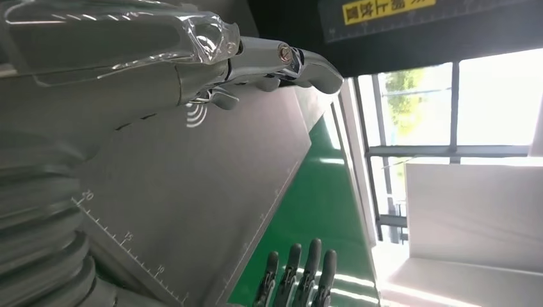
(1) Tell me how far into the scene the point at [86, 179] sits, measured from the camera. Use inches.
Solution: About 7.5 in.
